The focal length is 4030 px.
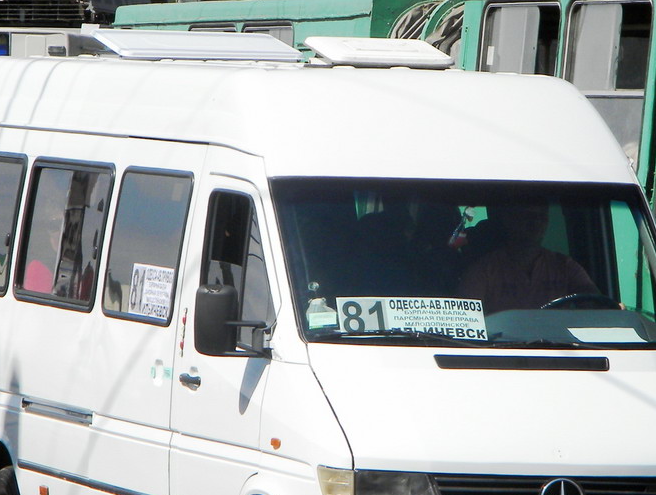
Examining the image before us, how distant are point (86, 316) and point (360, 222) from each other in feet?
7.99

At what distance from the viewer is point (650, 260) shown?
53.2ft

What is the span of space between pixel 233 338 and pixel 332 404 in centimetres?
95

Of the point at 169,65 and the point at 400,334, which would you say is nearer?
the point at 400,334

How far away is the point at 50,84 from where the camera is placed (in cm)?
1955

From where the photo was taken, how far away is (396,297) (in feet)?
50.3

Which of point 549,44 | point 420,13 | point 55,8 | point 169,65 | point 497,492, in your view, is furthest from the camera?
point 55,8

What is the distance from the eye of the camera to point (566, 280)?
15898mm

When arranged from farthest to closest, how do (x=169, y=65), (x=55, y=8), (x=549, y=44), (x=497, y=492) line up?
(x=55, y=8) > (x=549, y=44) > (x=169, y=65) > (x=497, y=492)

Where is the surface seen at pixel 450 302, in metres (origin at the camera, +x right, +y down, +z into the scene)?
(0.47, 0.21, 15.40)

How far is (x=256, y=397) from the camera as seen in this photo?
49.5 ft

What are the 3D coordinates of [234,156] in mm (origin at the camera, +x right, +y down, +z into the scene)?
(-373, -363, 16085)

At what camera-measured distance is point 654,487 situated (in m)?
14.5

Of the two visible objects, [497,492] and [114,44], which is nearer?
[497,492]

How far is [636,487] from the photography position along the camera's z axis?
14.4 metres

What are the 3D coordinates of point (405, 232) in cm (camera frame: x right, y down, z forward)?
(30, -6, 1567)

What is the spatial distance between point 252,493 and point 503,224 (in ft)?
5.44

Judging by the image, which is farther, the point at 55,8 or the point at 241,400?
the point at 55,8

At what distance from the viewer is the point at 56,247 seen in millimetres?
18627

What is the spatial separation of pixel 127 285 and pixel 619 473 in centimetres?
349

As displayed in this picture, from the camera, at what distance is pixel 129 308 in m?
17.1

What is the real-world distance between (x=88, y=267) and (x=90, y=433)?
2.86 feet

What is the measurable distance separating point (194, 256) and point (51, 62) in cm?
391
